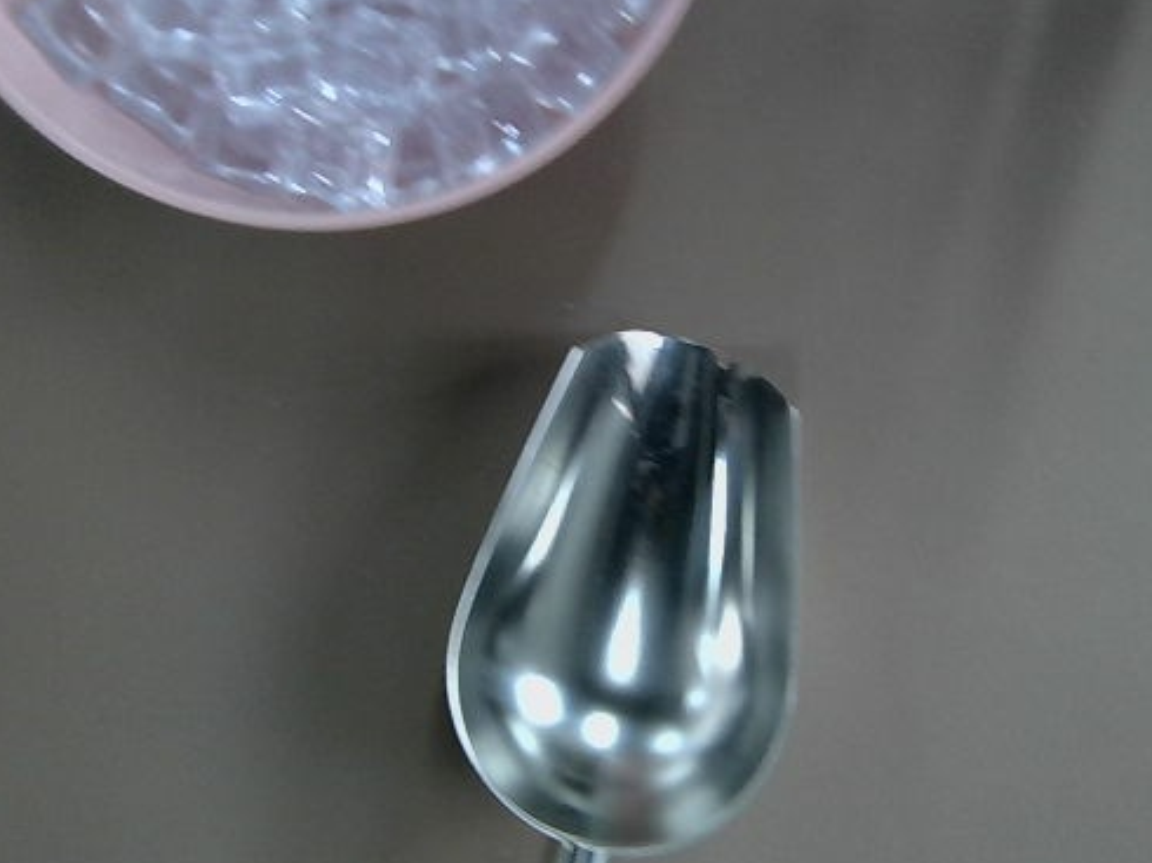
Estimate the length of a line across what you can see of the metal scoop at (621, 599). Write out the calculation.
Actual span ≈ 14.5 cm
Edge pixels: (612, 852), (632, 332)
Span in the image = sqrt((632 - 612)^2 + (852 - 332)^2) = 520 px
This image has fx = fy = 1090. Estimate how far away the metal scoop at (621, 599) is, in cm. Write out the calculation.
Depth = focal length * actual span / span in the image = 1090 * 14.5 / 520 = 30.4 cm
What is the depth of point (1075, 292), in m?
0.34
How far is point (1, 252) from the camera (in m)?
0.34
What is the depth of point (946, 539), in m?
0.35
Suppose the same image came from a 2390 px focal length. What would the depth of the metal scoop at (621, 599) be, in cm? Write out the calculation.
Depth = focal length * actual span / span in the image = 2390 * 14.5 / 520 = 66.6 cm
